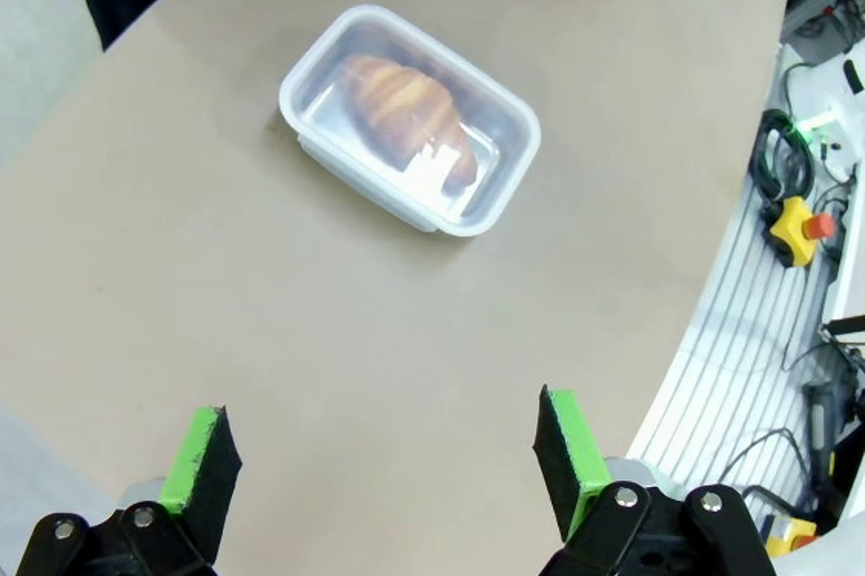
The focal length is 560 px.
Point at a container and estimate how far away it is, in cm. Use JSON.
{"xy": [398, 117], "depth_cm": 43.8}
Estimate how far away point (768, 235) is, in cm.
70.3
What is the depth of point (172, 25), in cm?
46.2
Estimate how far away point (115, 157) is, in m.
0.431
